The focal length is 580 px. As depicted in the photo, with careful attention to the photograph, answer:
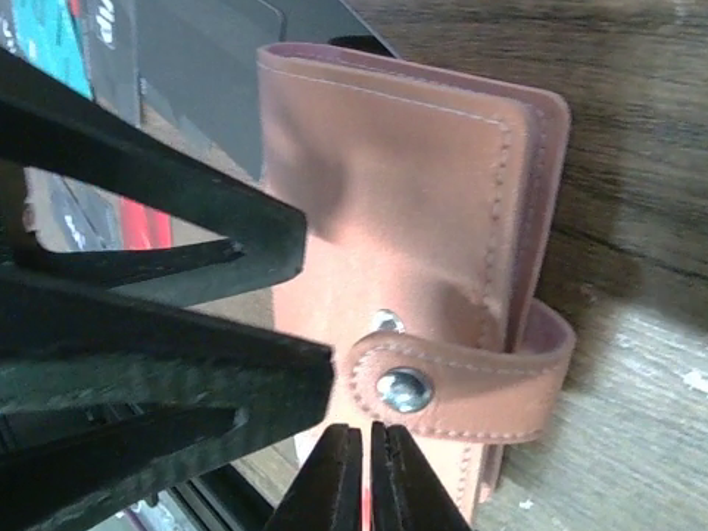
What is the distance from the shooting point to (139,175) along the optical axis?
0.104 meters

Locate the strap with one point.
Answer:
[485,365]

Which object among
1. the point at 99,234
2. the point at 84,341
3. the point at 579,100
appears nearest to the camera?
the point at 84,341

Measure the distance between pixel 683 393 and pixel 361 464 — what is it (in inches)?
2.44

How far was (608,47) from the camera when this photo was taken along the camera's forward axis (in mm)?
92

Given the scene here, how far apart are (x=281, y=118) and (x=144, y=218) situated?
16.3 centimetres

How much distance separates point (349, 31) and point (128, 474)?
103 mm

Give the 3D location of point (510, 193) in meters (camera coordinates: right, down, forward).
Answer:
(0.025, -0.012, 0.091)

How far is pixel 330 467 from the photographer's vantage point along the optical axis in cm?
7.6

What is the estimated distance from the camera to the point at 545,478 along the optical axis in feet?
0.440

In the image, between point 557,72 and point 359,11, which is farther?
point 359,11

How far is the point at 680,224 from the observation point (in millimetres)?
93

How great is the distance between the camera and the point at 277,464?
248mm

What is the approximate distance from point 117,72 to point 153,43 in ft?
0.131

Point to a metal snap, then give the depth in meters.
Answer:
(404, 390), 0.105 meters

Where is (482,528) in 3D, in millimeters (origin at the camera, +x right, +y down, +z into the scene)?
(35, 72, 158)

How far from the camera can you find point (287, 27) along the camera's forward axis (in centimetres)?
14.9

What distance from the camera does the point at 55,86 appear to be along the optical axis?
10.2cm

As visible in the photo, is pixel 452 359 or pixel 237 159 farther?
pixel 237 159
